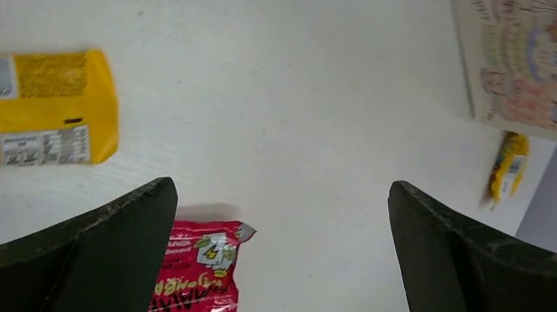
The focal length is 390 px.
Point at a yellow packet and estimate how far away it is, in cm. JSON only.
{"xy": [49, 106], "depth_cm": 19.6}
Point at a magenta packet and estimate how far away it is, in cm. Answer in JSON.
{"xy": [194, 279], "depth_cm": 29.9}
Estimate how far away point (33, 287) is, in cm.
7.1
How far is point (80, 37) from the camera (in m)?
0.210
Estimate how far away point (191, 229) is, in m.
0.278
